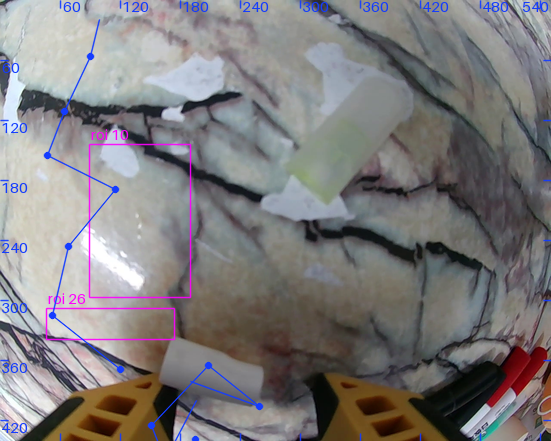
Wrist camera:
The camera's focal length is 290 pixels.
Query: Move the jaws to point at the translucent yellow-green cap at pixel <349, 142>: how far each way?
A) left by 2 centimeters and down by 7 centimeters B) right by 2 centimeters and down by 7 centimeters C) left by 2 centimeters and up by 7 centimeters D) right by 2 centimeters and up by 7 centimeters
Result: D
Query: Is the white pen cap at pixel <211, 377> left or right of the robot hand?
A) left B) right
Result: A
